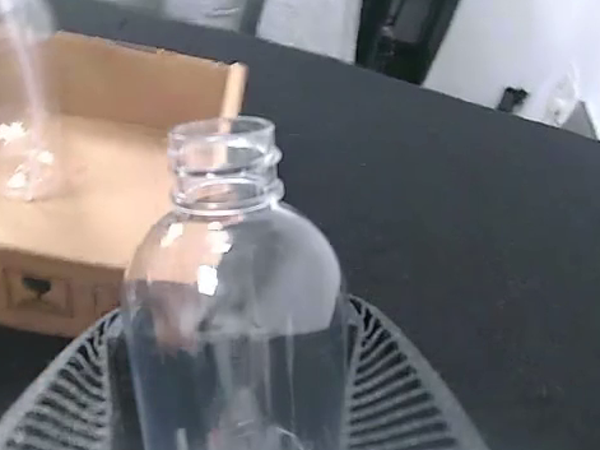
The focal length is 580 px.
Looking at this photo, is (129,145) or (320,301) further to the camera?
(129,145)

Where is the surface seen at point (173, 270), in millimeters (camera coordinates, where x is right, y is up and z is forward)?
(-22, -8, 98)

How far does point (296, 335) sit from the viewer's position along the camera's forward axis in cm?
10.0

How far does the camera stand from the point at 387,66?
89.7 centimetres

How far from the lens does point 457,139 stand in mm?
372

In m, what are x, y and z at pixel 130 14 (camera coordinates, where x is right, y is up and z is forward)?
(-0.117, 0.145, 0.389)

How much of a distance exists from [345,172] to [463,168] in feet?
0.248

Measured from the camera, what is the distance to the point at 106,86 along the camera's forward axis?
0.937 feet

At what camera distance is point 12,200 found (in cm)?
25.3

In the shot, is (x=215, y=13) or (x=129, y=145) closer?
(x=129, y=145)

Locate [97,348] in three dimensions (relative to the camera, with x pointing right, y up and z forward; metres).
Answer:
(-0.038, -0.023, 0.107)

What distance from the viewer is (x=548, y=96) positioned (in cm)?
79.0

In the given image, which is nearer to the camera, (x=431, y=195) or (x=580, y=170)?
(x=431, y=195)

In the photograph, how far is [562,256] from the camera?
1.044ft

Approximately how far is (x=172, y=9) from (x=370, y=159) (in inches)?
8.66

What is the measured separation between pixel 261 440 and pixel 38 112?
19.7 cm

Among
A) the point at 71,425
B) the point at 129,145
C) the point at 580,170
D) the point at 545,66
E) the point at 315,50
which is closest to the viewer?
the point at 71,425

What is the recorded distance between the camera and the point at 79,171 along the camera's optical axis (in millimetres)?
276

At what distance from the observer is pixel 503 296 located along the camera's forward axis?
0.289m

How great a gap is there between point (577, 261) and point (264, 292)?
268 mm

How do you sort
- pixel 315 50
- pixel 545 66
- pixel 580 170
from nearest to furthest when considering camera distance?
pixel 580 170
pixel 315 50
pixel 545 66

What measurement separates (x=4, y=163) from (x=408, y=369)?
8.60 inches

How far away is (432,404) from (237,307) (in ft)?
0.112
